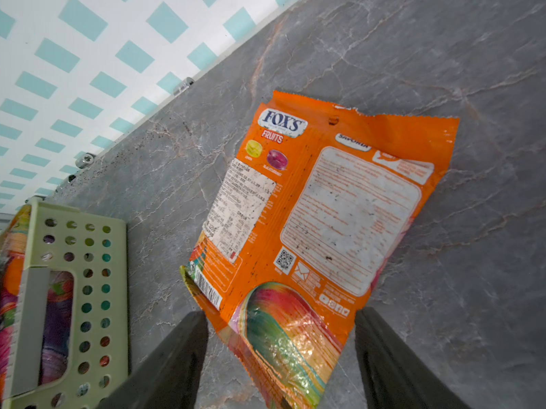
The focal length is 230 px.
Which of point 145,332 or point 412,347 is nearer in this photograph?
point 412,347

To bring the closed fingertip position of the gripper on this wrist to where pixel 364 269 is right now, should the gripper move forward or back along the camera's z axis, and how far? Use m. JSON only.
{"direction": "forward", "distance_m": 0.024}

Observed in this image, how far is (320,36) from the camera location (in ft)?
0.608

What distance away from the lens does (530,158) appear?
0.344 feet

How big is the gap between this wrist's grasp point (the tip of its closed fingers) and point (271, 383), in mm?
65

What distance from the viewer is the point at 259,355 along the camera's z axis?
0.466ft

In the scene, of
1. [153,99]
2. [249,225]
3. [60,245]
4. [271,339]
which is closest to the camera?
[271,339]

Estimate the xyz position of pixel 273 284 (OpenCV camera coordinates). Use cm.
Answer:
(0.0, 4.6, 14.3)

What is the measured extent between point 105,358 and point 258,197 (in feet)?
0.678

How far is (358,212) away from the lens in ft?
0.409

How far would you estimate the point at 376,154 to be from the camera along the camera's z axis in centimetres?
12.8

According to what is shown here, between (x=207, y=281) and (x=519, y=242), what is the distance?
0.593ft

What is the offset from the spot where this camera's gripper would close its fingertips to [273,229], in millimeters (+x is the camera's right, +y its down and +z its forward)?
(-3, -33, 57)

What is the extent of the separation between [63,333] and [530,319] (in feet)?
1.003

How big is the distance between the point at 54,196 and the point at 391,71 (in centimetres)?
57.5

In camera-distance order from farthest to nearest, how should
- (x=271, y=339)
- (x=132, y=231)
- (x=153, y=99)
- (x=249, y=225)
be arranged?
(x=153, y=99) > (x=132, y=231) > (x=249, y=225) > (x=271, y=339)

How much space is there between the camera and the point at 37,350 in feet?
0.579

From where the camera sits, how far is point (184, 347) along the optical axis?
0.078m

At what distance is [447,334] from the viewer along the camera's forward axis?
0.109m

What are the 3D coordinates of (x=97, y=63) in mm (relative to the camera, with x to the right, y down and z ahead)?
(-212, -159, 278)

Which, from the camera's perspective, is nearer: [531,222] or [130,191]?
[531,222]

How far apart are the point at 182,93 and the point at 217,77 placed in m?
0.057

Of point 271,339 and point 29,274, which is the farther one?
point 29,274

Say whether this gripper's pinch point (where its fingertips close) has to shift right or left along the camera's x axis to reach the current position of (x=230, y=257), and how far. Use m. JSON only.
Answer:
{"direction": "left", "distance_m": 0.034}

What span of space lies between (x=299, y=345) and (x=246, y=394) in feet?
0.223

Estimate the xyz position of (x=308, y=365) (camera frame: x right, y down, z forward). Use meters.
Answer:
(0.020, 0.082, 0.127)

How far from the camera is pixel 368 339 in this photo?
0.084m
